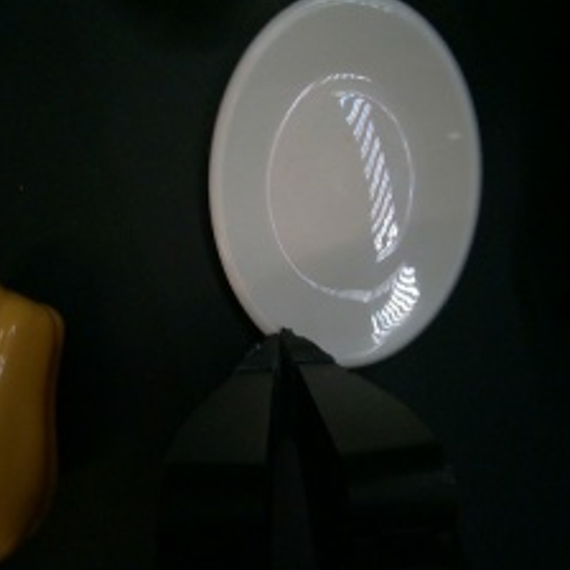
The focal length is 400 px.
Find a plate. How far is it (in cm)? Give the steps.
Position in the image: (347, 156)
Edges: (209, 176), (479, 176)
Apparent size = 479 − 209 = 270 px
Physical size ≈ 10.4 cm
Distance = focal length × physical size ÷ apparent size = 400 × 10.4 ÷ 270 = 15.4 cm
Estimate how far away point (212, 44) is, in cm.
14.4
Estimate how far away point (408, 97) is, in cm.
15.0
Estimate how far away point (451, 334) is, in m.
0.166
